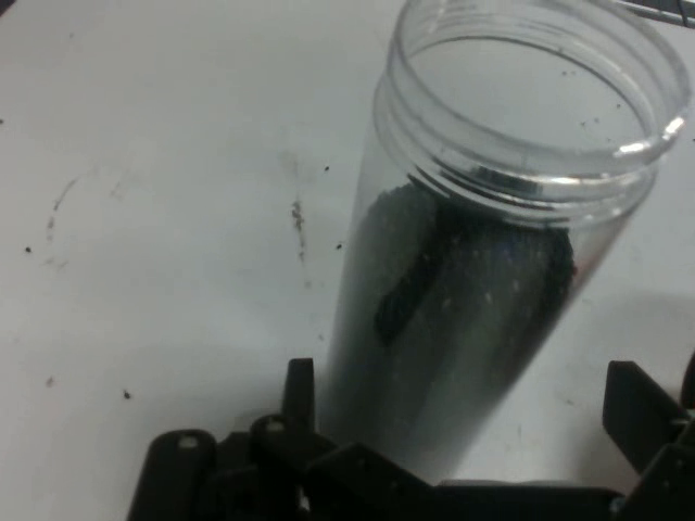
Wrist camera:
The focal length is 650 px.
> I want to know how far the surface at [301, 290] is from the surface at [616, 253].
16.9 centimeters
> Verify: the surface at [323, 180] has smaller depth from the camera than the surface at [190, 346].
no
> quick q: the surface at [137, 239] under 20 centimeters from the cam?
no
